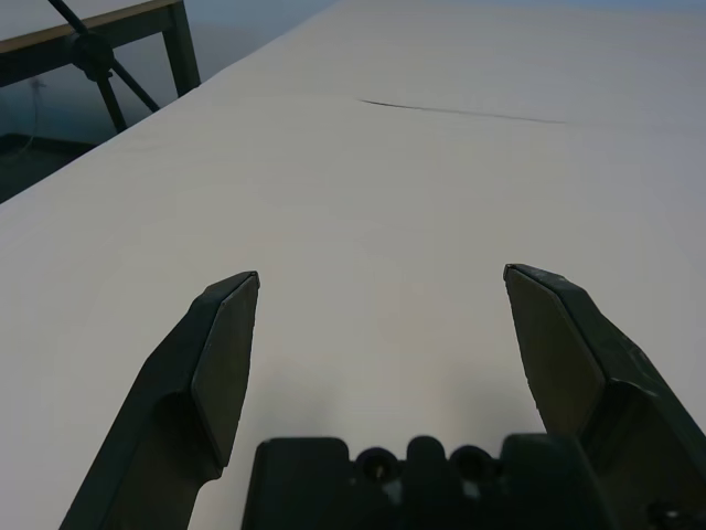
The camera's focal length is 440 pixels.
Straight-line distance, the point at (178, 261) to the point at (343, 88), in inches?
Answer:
approx. 12.6 inches
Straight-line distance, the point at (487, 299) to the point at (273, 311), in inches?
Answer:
approx. 4.1 inches
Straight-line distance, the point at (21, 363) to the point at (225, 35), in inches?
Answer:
approx. 61.9 inches
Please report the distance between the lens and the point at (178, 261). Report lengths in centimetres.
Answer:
approx. 23.9 centimetres
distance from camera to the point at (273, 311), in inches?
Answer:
approx. 8.2 inches
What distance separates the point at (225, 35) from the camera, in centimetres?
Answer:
approx. 148.3 centimetres
